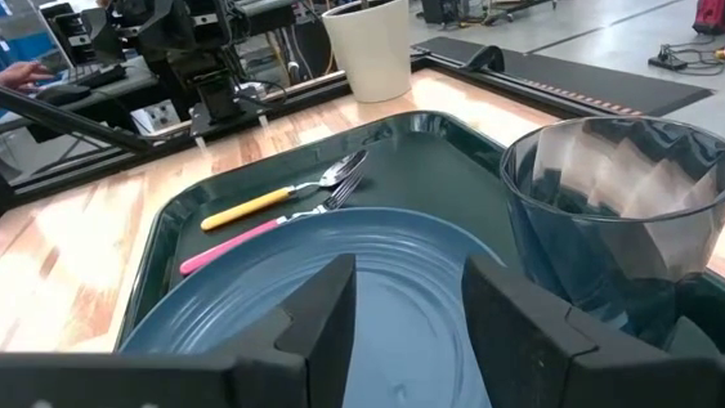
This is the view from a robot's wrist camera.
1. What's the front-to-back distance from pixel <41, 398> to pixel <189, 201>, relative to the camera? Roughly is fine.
Roughly 45cm farther from the camera.
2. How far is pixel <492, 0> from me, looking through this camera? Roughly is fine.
The camera is 504cm from pixel <492, 0>.
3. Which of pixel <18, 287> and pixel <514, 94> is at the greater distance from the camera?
Pixel <514, 94>.
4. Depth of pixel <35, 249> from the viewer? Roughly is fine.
Roughly 51cm.
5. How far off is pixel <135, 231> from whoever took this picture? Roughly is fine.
Depth: 49cm.
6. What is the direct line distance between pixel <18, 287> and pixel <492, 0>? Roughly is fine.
Close to 562cm.
